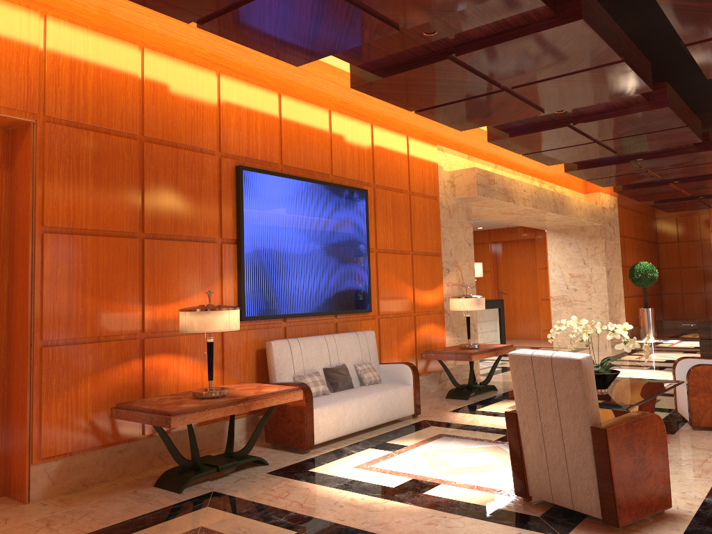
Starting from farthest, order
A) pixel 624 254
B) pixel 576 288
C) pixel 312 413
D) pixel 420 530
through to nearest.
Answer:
pixel 624 254
pixel 576 288
pixel 312 413
pixel 420 530

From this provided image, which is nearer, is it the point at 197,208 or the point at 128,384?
the point at 128,384

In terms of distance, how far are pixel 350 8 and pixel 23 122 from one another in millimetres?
2459

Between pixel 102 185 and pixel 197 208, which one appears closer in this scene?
pixel 102 185

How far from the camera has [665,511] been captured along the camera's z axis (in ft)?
11.9

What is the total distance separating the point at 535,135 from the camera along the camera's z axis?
781 cm

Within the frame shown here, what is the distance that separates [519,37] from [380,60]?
1222 mm

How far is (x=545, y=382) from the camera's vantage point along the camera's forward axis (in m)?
3.62

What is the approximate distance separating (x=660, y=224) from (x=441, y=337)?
549 inches

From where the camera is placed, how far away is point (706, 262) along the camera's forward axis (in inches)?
733

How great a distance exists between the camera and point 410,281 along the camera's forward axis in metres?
8.01

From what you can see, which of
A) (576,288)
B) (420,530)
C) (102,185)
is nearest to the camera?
(420,530)

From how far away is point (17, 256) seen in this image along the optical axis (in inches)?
174

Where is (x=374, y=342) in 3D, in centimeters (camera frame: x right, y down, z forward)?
(20, 111, 683)

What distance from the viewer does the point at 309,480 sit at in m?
4.50

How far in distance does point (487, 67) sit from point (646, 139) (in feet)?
12.9

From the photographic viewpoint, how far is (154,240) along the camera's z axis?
5046mm

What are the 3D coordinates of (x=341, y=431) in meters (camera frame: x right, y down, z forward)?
(-0.13, 1.71, 5.57)

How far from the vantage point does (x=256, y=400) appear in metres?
4.62

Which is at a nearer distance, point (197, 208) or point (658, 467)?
point (658, 467)

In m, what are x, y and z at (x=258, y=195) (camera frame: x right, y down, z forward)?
(-0.94, -0.46, 5.93)

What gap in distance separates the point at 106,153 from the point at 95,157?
97mm

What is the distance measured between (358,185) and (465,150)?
2.95 m
